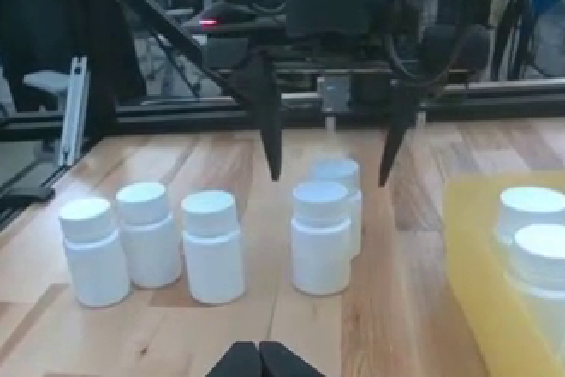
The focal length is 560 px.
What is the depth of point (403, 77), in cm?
34.5
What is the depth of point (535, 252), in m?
0.268
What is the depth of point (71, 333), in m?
0.376
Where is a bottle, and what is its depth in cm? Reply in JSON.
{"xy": [89, 232], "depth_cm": 37.1}
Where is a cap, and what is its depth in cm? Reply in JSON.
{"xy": [142, 196], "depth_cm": 38.6}
